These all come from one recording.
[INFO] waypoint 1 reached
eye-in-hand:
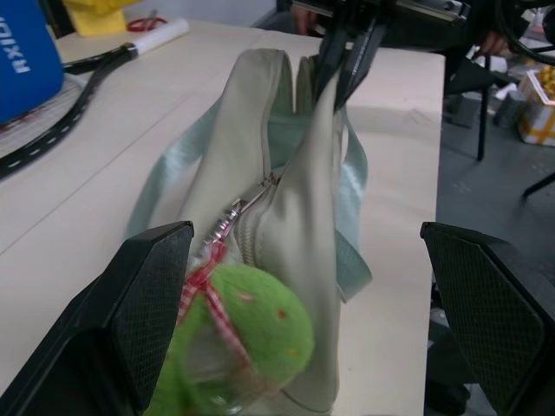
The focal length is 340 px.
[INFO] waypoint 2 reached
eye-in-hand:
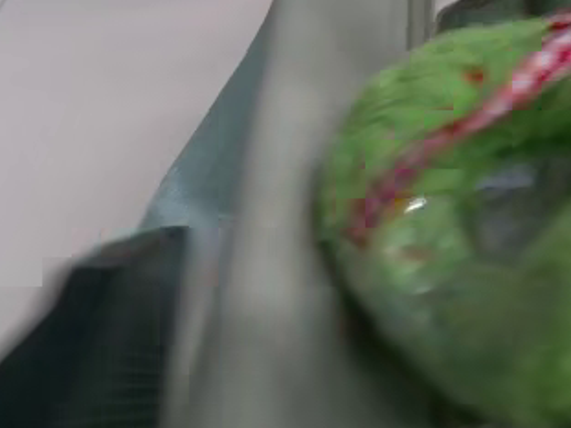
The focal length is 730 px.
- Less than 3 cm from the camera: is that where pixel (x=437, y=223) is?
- No
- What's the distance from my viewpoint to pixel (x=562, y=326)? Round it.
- Around 6 cm
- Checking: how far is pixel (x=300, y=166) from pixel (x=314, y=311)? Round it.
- Around 2 cm
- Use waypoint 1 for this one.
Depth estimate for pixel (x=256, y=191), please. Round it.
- Around 18 cm
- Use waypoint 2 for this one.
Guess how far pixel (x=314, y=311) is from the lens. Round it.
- Around 9 cm
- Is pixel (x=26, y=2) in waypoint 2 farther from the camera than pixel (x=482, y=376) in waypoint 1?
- Yes
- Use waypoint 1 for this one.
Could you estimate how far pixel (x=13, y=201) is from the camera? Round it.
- Around 36 cm
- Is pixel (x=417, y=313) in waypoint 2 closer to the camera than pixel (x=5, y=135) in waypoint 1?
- Yes
